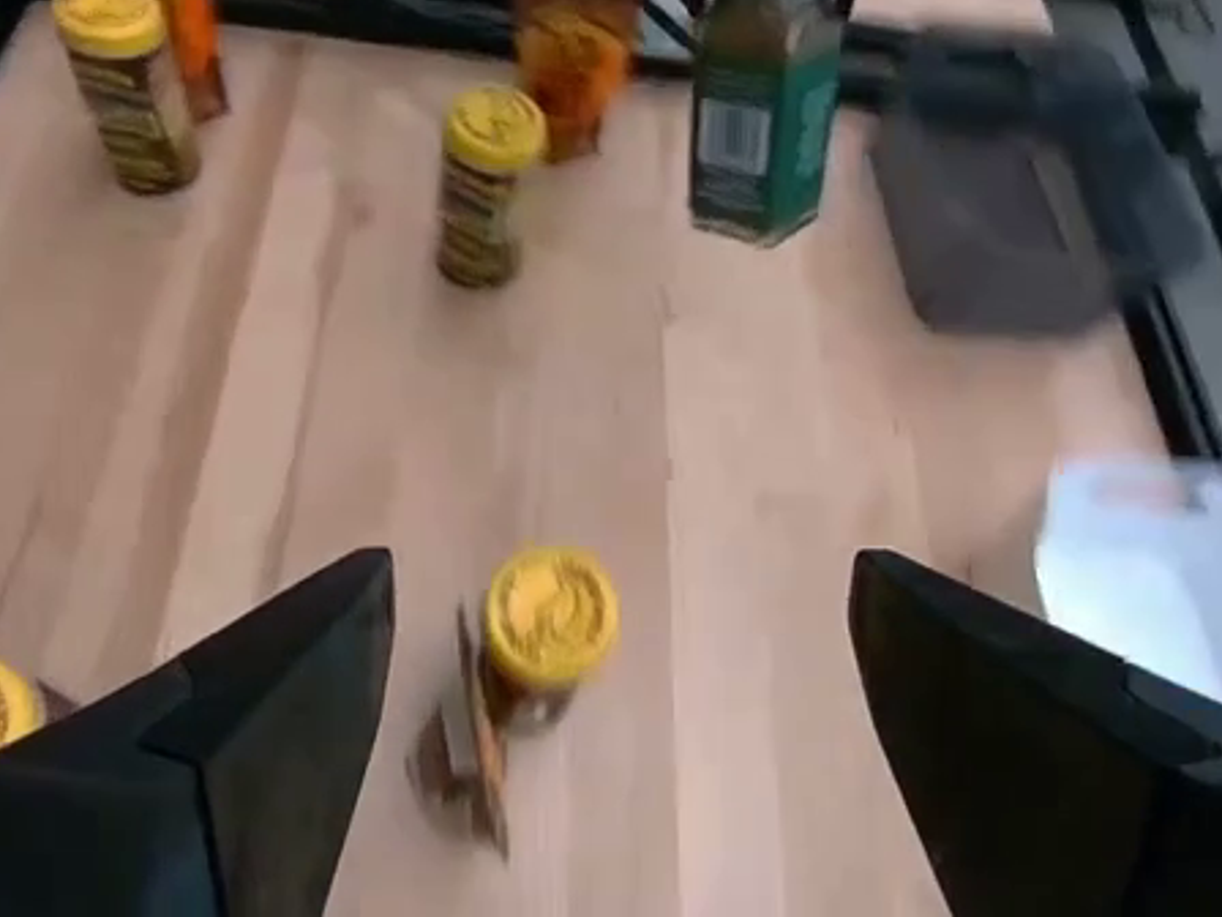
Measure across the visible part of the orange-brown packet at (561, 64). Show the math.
Real size ~ 6.4 cm
Edge pixels: (519, 59), (628, 73)
Size in pixels = sqrt((628 - 519)**2 + (73 - 59)**2) = 110 px
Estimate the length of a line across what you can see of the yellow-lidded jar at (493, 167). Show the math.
Real size ~ 10.9 cm
Edge pixels: (486, 286), (498, 87)
Size in pixels = sqrt((498 - 486)**2 + (286 - 87)**2) = 199 px
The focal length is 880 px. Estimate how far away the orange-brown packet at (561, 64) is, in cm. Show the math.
Depth = focal length * real size / size in pixels = 880 * 6.4 / 110 = 51.2 cm
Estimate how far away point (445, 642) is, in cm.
40.7
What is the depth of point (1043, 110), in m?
0.60
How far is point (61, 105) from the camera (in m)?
0.54
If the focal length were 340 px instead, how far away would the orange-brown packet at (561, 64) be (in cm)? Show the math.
Depth = focal length * real size / size in pixels = 340 * 6.4 / 110 = 19.8 cm
